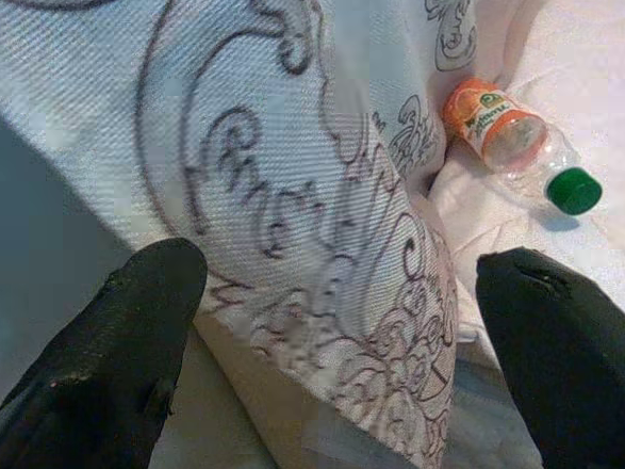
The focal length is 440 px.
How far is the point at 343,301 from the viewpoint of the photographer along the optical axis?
177mm

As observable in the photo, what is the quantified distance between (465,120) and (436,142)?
0.069 metres

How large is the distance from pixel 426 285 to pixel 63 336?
0.184m

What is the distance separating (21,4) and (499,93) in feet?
1.269

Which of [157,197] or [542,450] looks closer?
[542,450]

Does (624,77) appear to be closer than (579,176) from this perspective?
No

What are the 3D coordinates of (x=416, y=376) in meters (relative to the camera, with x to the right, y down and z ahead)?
(0.055, 0.075, 0.228)

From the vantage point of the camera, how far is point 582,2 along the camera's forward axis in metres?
0.570

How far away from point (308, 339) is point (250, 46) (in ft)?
0.349

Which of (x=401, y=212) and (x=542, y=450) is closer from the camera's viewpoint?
(x=542, y=450)

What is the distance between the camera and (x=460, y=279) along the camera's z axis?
1.075 feet

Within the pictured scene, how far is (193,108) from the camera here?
11.4 cm

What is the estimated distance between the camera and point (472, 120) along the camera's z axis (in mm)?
390

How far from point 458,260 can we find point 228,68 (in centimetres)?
26.7

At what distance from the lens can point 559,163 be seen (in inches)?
13.01

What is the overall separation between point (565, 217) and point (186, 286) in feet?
1.104

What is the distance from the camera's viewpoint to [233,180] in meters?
0.127

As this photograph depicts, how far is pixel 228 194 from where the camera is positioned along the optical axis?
12.7 centimetres

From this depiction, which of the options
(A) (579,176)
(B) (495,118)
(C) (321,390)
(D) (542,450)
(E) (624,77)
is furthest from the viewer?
(E) (624,77)

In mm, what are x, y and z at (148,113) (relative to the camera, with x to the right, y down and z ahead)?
(-42, -31, 109)

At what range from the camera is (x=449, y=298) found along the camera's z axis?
258mm

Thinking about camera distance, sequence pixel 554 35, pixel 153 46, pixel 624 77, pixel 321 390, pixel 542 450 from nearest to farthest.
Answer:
pixel 542 450 < pixel 153 46 < pixel 321 390 < pixel 624 77 < pixel 554 35

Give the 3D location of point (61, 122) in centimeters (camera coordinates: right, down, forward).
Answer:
(-5.9, -2.7, 10.1)
